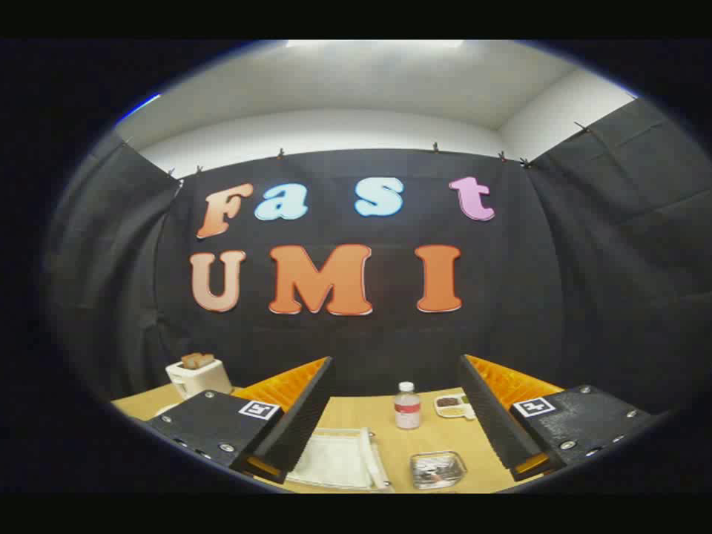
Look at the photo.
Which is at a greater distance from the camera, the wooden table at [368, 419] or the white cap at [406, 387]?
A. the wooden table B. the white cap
A
